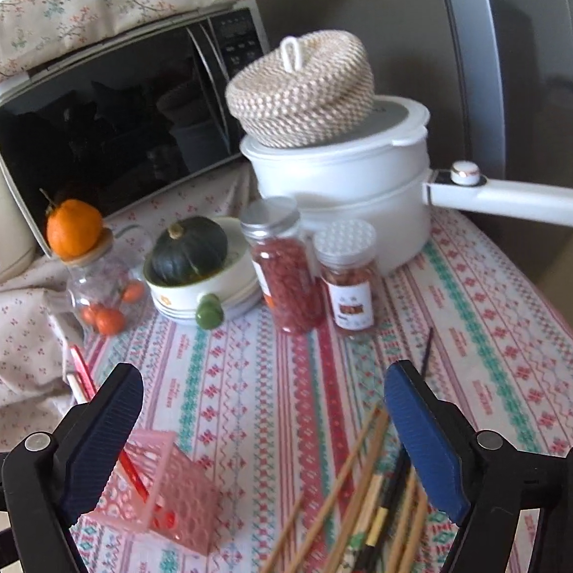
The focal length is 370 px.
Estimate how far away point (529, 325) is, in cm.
31.2
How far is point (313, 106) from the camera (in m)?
0.318
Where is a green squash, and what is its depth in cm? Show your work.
Location: (190, 250)
Edges: (149, 264), (227, 238)
Apparent size = sqrt((227 - 149)^2 + (264 - 238)^2) = 82 px
Real size: about 10.5 cm
Depth = focal length * real size / apparent size = 370 * 10.5 / 82 = 47.4 cm
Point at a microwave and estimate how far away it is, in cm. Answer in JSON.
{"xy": [116, 120], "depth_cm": 48.9}
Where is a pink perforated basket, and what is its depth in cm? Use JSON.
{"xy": [177, 484], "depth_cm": 21.6}
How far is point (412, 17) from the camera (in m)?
0.440
